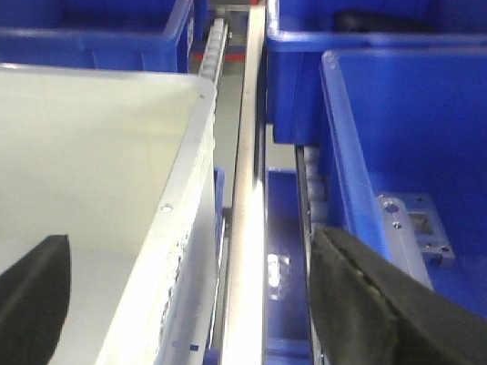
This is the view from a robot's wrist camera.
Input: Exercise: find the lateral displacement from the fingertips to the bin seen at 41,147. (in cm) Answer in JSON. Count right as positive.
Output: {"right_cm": -14}
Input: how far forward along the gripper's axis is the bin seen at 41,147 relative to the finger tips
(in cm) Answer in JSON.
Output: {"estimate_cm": 30}
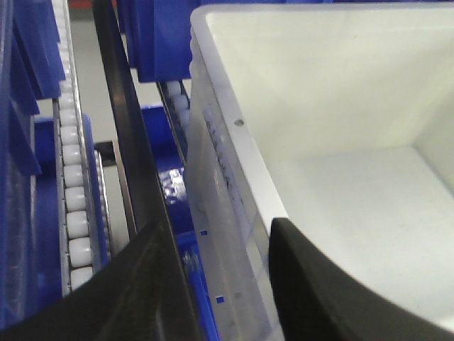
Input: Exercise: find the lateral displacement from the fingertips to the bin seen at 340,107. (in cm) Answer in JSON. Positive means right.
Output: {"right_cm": 16}
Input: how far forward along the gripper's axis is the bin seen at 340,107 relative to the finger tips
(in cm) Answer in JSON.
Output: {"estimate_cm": 33}
